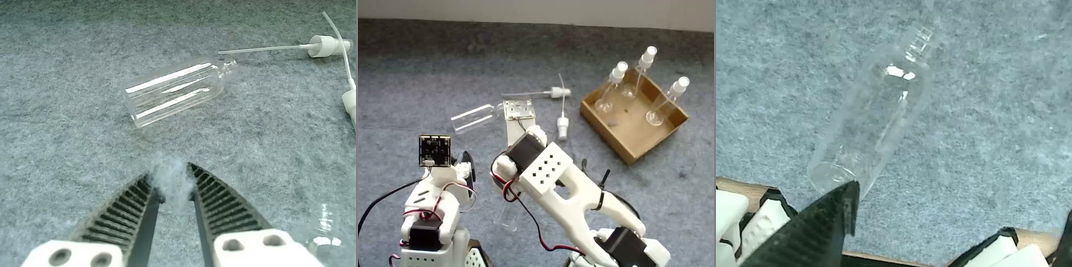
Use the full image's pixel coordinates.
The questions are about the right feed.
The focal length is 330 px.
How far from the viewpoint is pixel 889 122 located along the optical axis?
217 millimetres

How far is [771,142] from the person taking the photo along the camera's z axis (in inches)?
8.85

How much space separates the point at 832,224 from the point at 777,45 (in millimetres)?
141

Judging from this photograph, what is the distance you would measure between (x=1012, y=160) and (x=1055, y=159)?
2.8cm

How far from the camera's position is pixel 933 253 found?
25.4cm

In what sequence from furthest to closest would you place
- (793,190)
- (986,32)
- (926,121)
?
(793,190) → (926,121) → (986,32)

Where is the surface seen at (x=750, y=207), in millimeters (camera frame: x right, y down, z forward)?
(-106, 55, 243)

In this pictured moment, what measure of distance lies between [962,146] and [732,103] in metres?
0.156

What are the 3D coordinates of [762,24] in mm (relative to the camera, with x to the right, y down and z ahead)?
(-80, -67, 198)

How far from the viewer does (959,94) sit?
208mm

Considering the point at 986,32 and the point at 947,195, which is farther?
the point at 947,195

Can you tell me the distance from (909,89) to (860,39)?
4.3cm

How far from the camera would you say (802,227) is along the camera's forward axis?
0.098 meters

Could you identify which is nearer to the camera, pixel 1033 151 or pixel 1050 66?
pixel 1050 66

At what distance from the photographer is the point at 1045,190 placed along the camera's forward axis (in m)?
0.229

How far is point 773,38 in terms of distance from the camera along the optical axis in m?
0.201

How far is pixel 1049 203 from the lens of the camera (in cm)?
23.2

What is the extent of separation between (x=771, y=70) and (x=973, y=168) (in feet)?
0.488

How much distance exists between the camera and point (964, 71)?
0.202m

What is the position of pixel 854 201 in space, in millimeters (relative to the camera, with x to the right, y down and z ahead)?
(-14, 24, 116)

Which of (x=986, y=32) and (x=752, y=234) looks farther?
(x=752, y=234)

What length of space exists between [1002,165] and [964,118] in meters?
0.043

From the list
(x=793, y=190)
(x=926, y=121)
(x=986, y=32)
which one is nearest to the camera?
(x=986, y=32)
